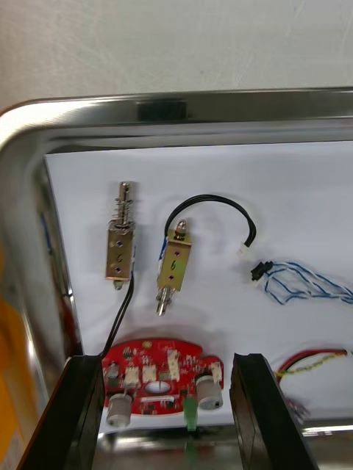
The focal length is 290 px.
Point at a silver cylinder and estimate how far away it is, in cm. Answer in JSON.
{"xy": [119, 408], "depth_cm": 19.1}
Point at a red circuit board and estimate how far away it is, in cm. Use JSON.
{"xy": [137, 360], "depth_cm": 17.9}
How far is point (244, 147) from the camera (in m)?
0.15
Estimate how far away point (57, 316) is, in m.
0.17
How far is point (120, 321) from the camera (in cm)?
18.2
